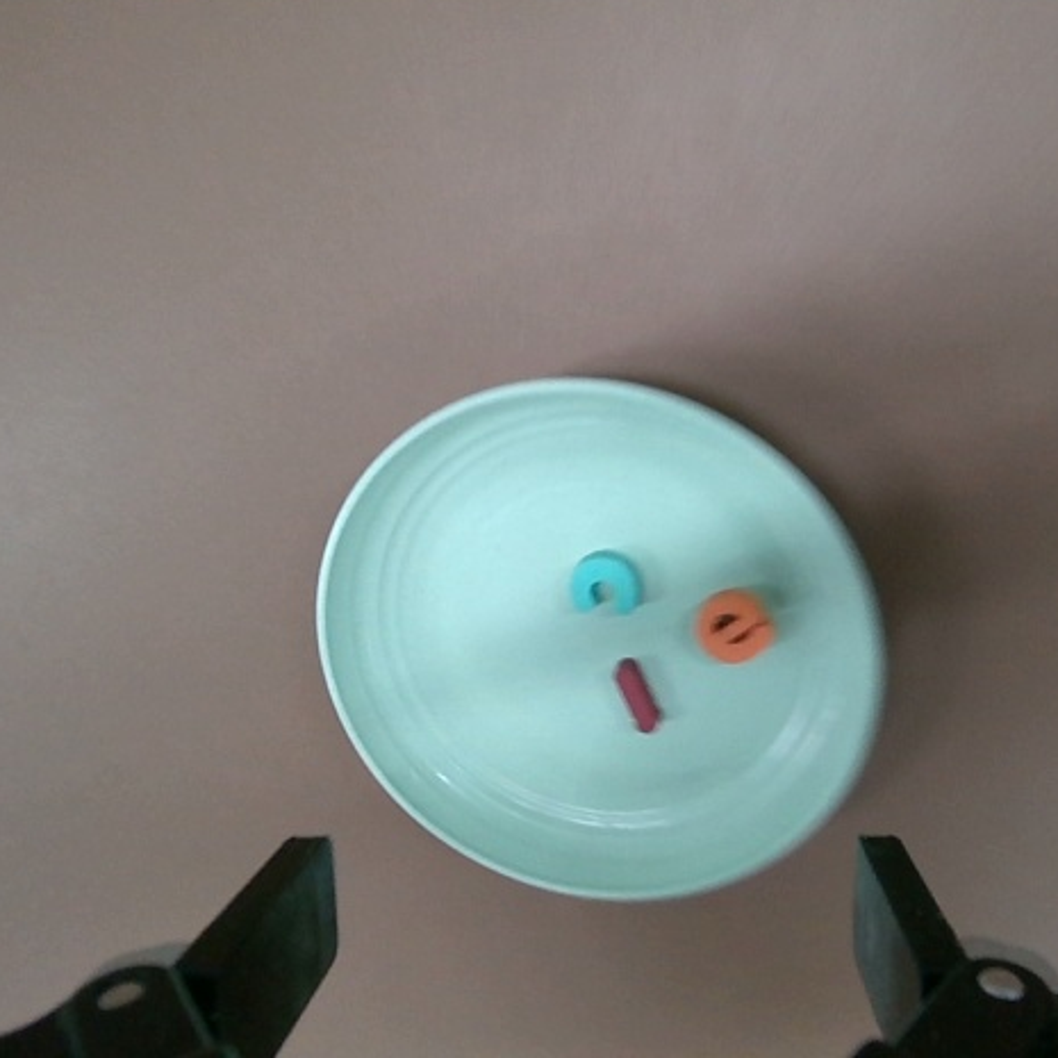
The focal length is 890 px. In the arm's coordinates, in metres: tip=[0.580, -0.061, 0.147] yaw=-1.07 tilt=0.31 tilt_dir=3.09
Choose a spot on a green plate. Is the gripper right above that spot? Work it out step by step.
Green plate: pixel (481, 706)
Spot straight below the gripper: (693, 556)
Error right in the image ~ -0.080 m
Error up in the image ~ -0.062 m
Image right, in the arm's axes = (cos(yaw), sin(yaw)) = (cos(-1.07), sin(-1.07)) = (0.480, -0.877)
Image up, in the arm's axes = (-sin(yaw), cos(yaw)) = (0.877, 0.480)
Move = error right * image right + error up * image up = -0.080 * (0.480, -0.877) + (-0.062) * (0.877, 0.480) = (-0.093, 0.040) m
Goal = tip + move = (0.580, -0.061) + (-0.093, 0.040) = (0.487, -0.021) m
Distance to move = sqrt((-0.093)**2 + 0.040**2) = 0.101 m
Lined up (within 0.02 m)? 0.101 >= 0.02, so no
